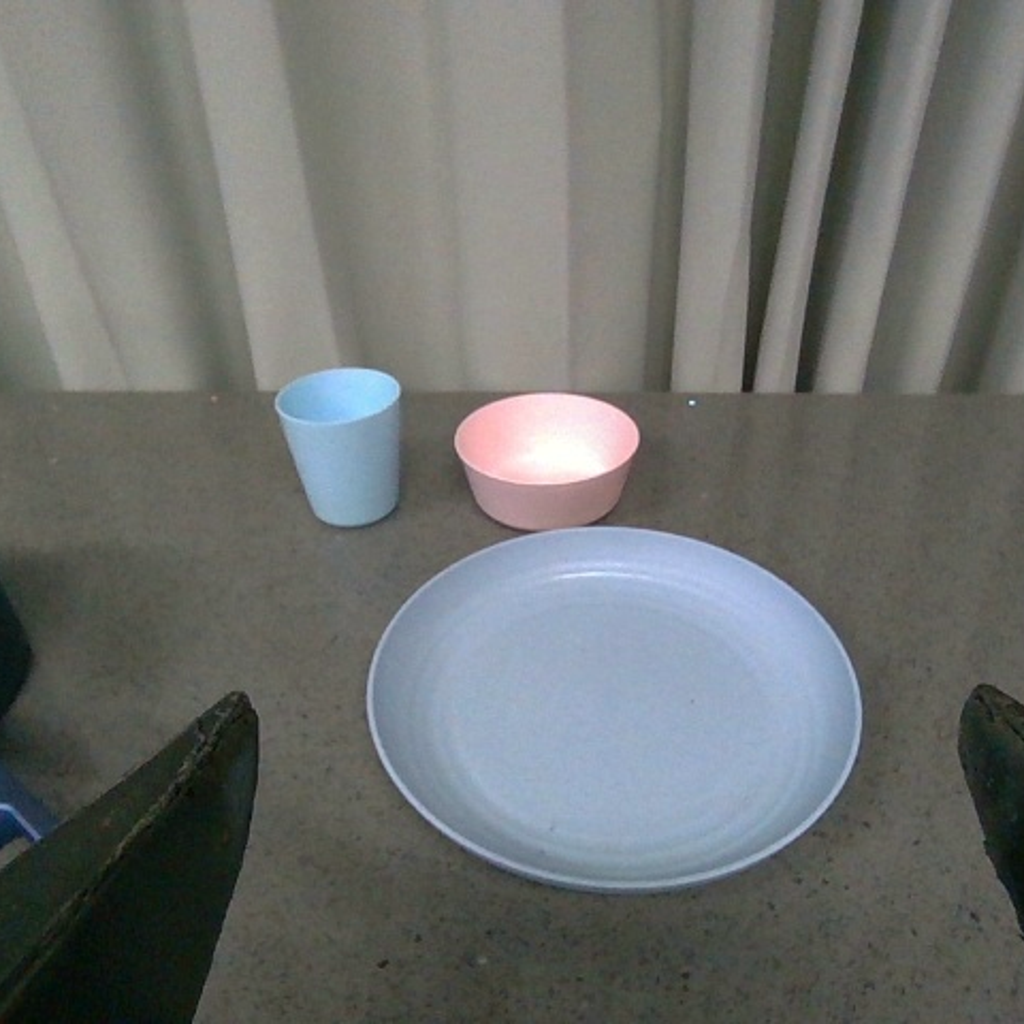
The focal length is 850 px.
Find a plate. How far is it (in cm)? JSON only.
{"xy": [613, 709], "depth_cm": 40.6}
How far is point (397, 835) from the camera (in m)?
0.355
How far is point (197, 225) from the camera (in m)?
0.677
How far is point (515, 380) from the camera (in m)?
0.706
